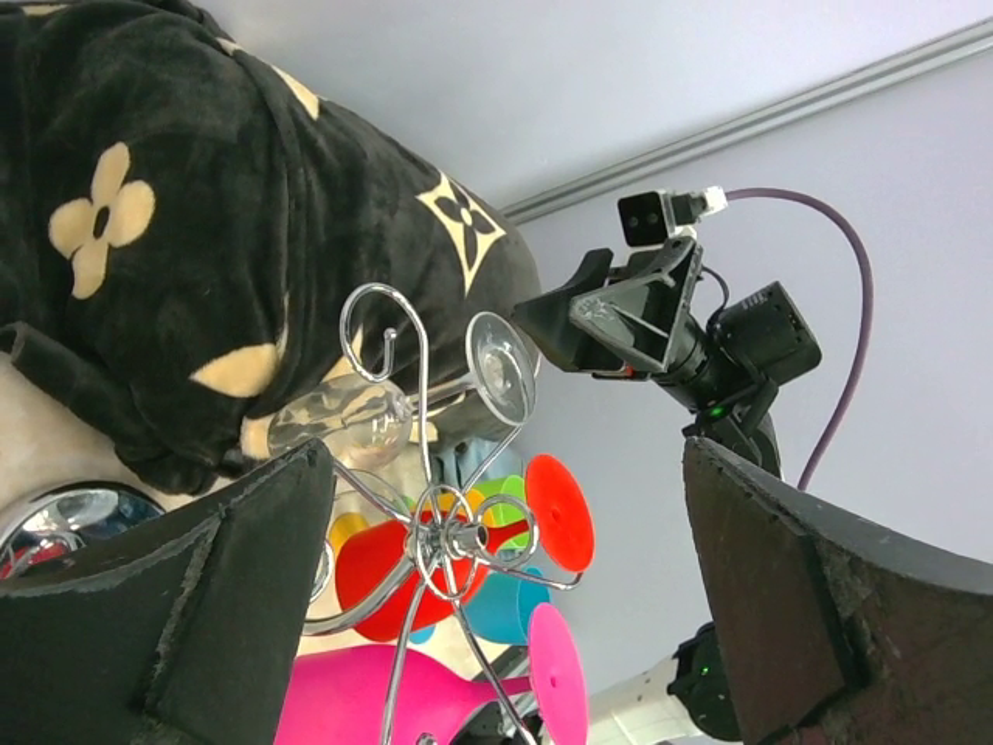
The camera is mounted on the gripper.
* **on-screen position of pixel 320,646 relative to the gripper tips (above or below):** below
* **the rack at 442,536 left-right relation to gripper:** left
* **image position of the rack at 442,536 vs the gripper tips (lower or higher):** lower
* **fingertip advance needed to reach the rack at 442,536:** 46 mm
